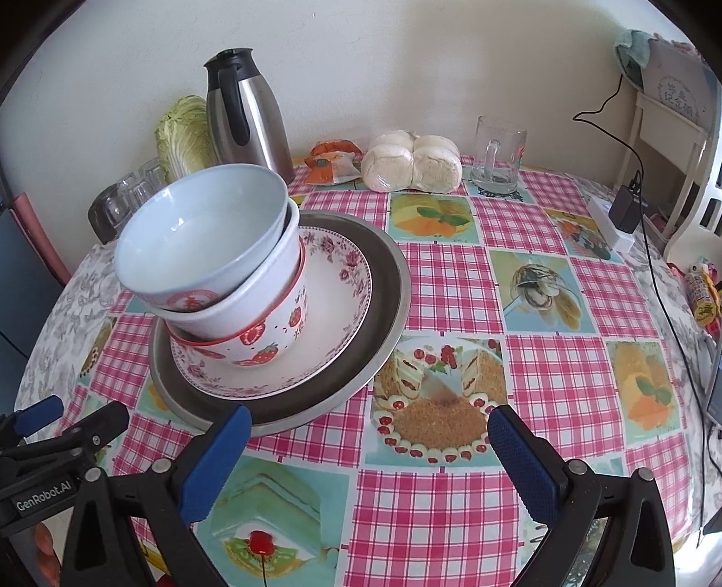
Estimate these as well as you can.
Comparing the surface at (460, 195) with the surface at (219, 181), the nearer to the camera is the surface at (219, 181).
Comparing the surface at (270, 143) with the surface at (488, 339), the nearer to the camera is the surface at (488, 339).
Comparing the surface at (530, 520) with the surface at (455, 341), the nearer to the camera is the surface at (530, 520).
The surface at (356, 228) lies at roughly 26.7 cm from the camera.
